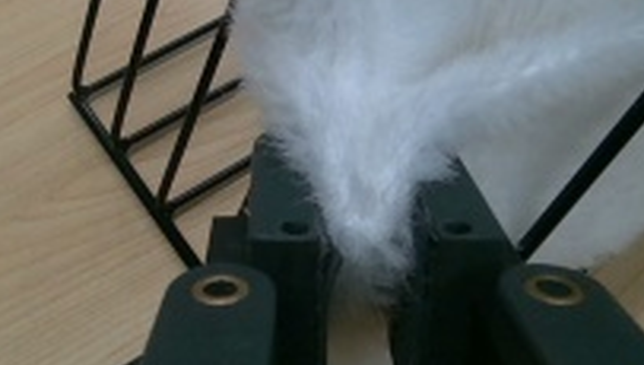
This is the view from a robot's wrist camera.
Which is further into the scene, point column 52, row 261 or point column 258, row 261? point column 52, row 261
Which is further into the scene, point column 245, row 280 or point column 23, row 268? point column 23, row 268
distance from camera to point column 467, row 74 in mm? 87 millimetres
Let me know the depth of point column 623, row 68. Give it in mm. 93 millimetres
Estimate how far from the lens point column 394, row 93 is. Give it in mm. 84 millimetres
